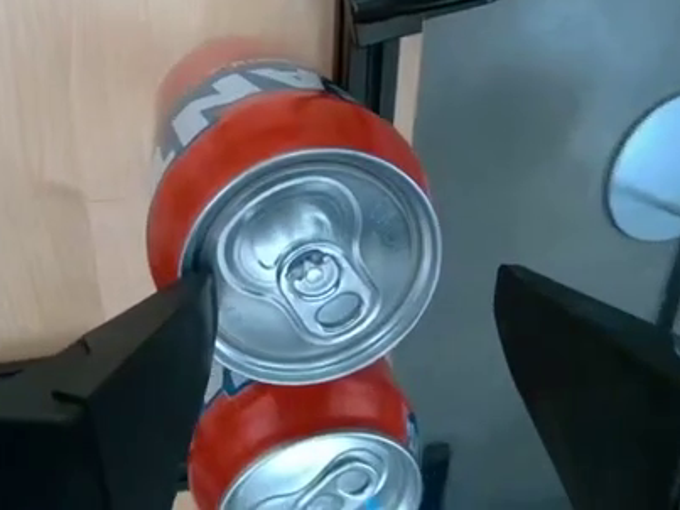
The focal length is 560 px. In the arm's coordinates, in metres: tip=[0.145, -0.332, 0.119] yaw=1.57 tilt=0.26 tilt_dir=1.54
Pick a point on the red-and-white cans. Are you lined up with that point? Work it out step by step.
Red-and-white cans: at (297, 240)
Going straight down, the gripper lands at: (328, 268)
Gap right in the picture ~ -0.006 m
Gap up in the picture ~ 0.007 m
Picture right, in the arm's axes = (cos(yaw), sin(yaw)) = (cos(1.57), sin(1.57)) = (0.001, 1.000)
Picture up, in the arm's axes = (-sin(yaw), cos(yaw)) = (-1.000, 0.001)
Move = gap right * picture right + gap up * picture up = -0.006 * (0.001, 1.000) + 0.007 * (-1.000, 0.001) = (-0.007, -0.006) m
Target = tip + move = (0.145, -0.332) + (-0.007, -0.006) = (0.138, -0.338) m
Distance to move = sqrt((-0.007)**2 + (-0.006)**2) = 0.009 m
Lined up (within 0.02 m)? 0.009 < 0.02, so yes
